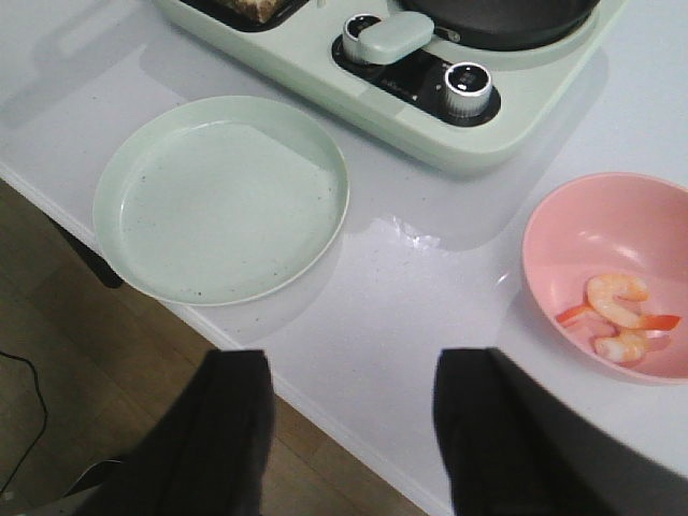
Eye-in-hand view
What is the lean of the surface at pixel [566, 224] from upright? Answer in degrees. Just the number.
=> 31
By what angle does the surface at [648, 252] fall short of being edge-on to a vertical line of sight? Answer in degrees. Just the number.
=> 46
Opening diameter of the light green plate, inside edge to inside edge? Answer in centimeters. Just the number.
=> 17.5
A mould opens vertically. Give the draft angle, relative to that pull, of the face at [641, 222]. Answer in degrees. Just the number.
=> 30
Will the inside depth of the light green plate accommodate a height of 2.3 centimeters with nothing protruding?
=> No
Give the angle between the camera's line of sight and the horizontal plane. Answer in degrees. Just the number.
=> 62
